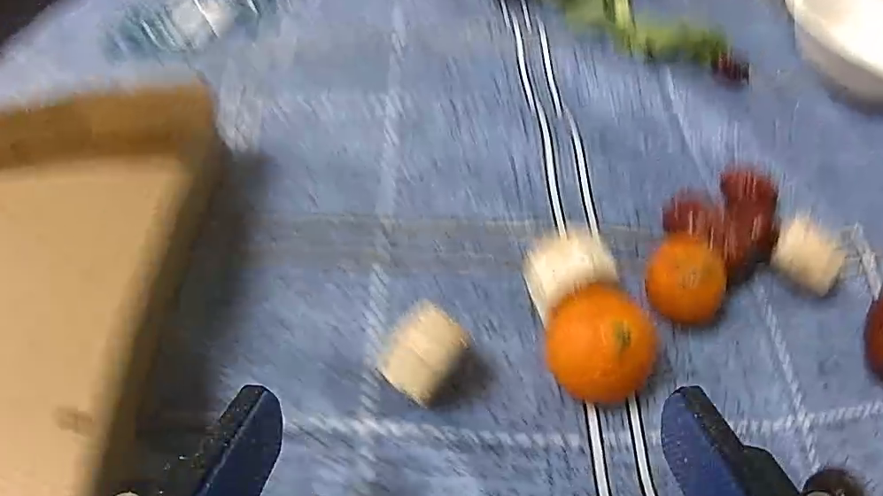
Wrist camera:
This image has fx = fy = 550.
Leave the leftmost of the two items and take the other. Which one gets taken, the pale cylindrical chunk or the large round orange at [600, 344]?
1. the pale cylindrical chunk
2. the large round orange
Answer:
2
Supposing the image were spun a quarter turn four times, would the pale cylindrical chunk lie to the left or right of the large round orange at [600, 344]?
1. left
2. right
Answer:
1
